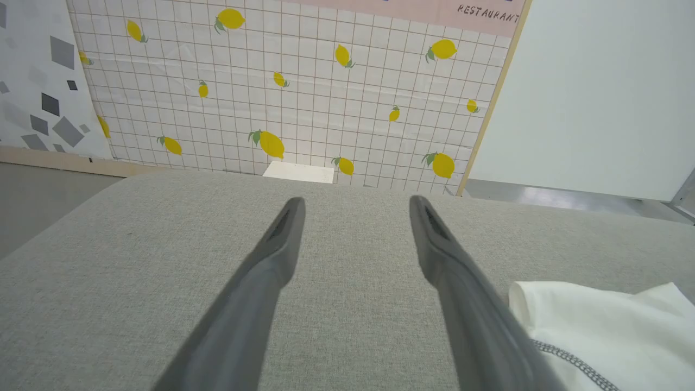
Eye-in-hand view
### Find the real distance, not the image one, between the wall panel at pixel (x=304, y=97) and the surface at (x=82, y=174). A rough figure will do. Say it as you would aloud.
ninety-four centimetres

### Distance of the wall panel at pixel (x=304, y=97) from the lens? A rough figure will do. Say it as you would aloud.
eighty-three centimetres

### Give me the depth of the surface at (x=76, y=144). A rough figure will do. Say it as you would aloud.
ninety-three centimetres

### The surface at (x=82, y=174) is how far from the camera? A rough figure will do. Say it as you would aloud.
ninety-nine centimetres

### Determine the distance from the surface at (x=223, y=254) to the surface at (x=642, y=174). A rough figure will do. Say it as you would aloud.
one hundred seventy centimetres

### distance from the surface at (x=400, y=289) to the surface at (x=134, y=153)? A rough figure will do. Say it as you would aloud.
one hundred nine centimetres

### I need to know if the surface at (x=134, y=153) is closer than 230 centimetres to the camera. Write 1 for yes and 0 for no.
1

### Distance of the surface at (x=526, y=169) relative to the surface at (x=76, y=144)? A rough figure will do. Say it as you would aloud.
one hundred seventy-seven centimetres

